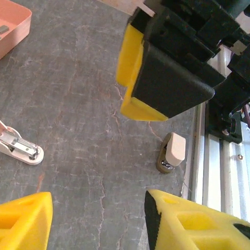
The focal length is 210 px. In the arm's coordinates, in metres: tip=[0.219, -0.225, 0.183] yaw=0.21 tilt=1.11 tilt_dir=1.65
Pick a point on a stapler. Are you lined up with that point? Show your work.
Stapler: at (2, 134)
Where the gripper would land if lowered vertically: (62, 246)
Error right in the image ≈ -0.093 m
Error up in the image ≈ 0.122 m
Image right, in the arm's axes = (cos(yaw), sin(yaw)) = (cos(0.21), sin(0.21)) = (0.978, 0.208)
Image up, in the arm's axes = (-sin(yaw), cos(yaw)) = (-0.208, 0.978)
Move = error right × image right + error up × image up = -0.093 × (0.978, 0.208) + 0.122 × (-0.208, 0.978) = (-0.116, 0.100) m
Target = tip + move = (0.219, -0.225) + (-0.116, 0.100) = (0.103, -0.125) m
Distance to move = √((-0.116)² + 0.100²) = 0.153 m
Lined up (within 0.02 m)? 0.153 ≥ 0.02, so no
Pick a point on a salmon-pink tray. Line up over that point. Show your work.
Salmon-pink tray: at (14, 36)
Where the gripper would land if lowered vertically: (62, 246)
Error right in the image ≈ -0.123 m
Error up in the image ≈ 0.331 m
Image right, in the arm's axes = (cos(yaw), sin(yaw)) = (cos(0.21), sin(0.21)) = (0.978, 0.208)
Image up, in the arm's axes = (-sin(yaw), cos(yaw)) = (-0.208, 0.978)
Move = error right × image right + error up × image up = -0.123 × (0.978, 0.208) + 0.331 × (-0.208, 0.978) = (-0.189, 0.298) m
Target = tip + move = (0.219, -0.225) + (-0.189, 0.298) = (0.030, 0.073) m
Distance to move = √((-0.189)² + 0.298²) = 0.353 m
Lined up to begin with (within 0.02 m)? 0.353 ≥ 0.02, so no
